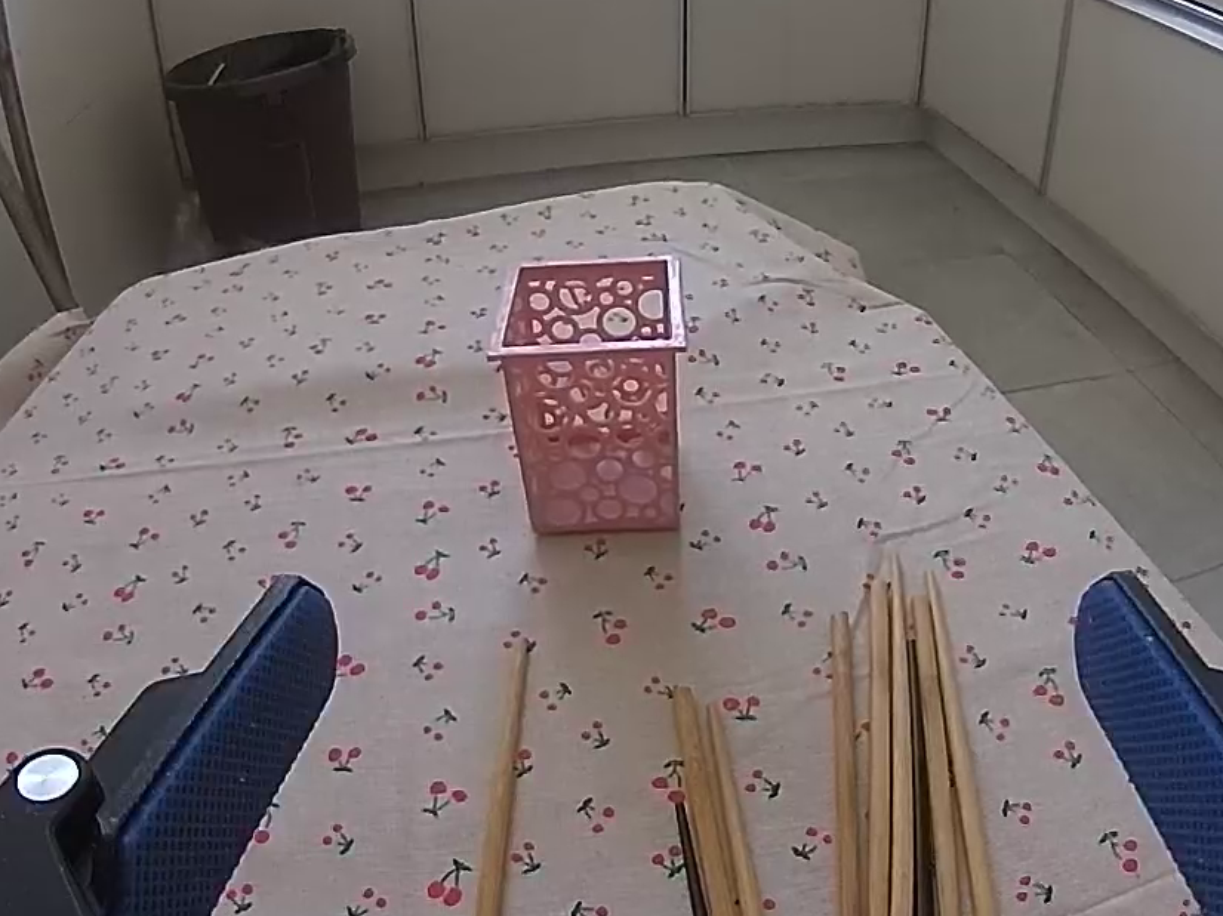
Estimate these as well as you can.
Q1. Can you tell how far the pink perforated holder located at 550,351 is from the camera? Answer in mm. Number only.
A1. 350

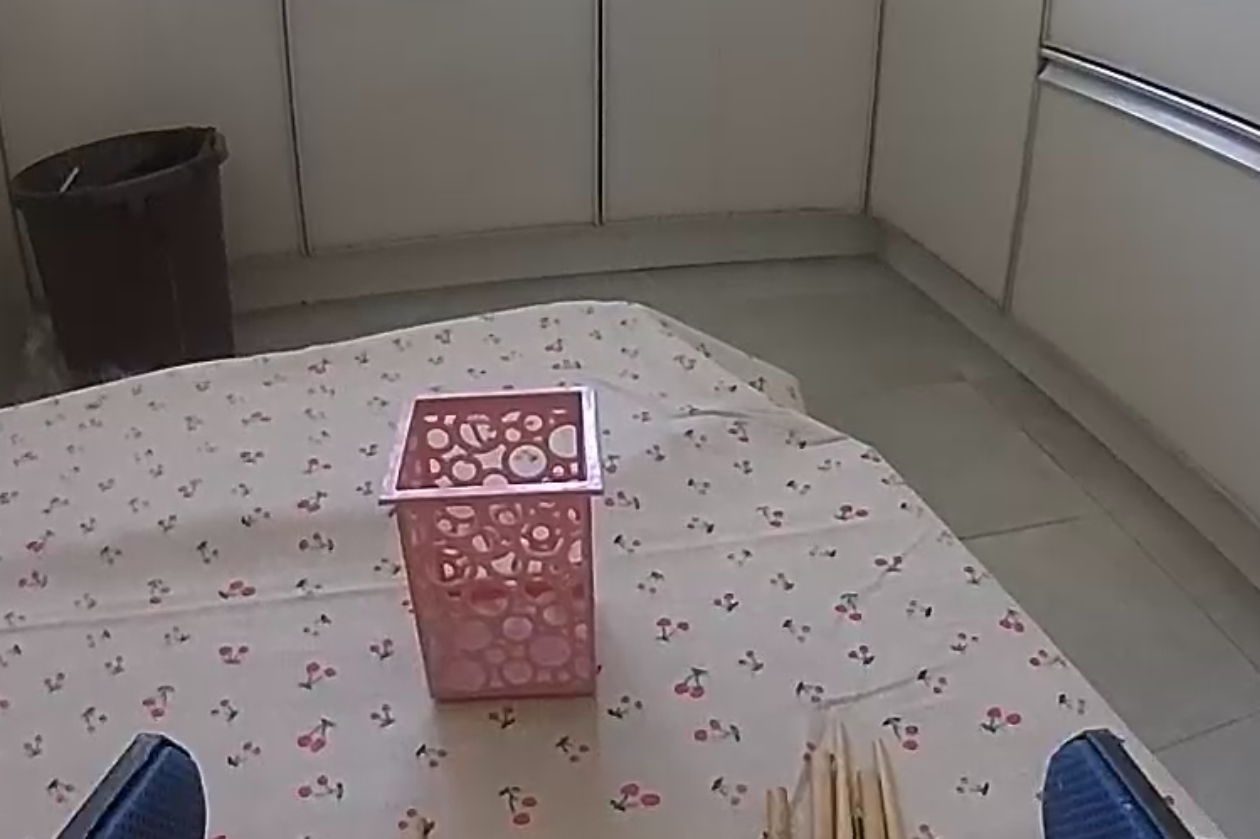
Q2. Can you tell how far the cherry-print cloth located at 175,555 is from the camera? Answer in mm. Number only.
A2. 477

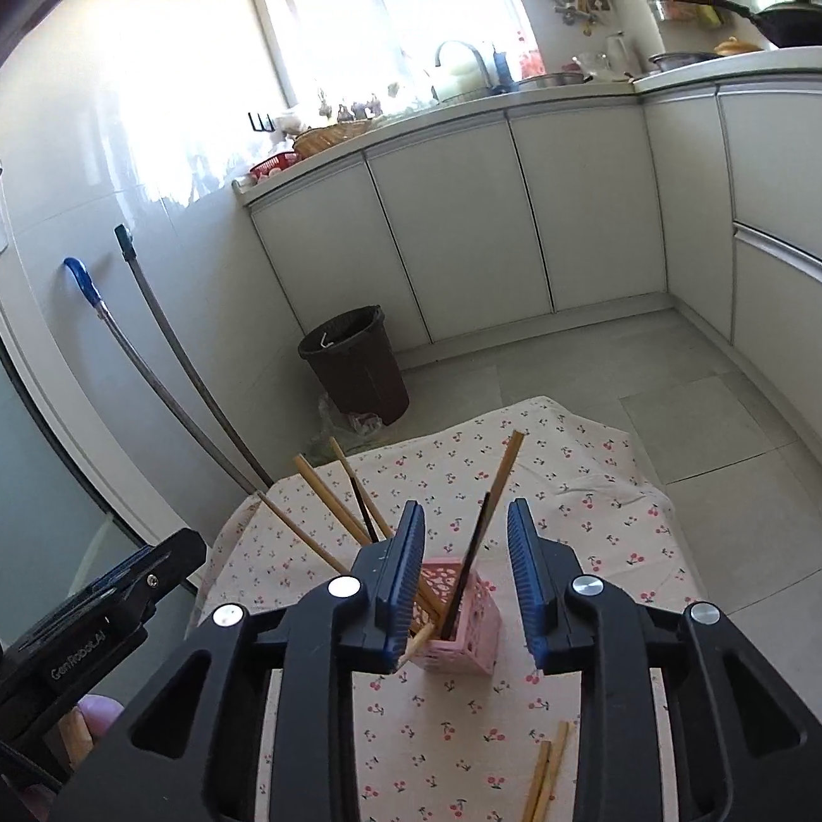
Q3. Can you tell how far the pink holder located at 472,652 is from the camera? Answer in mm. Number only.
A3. 258

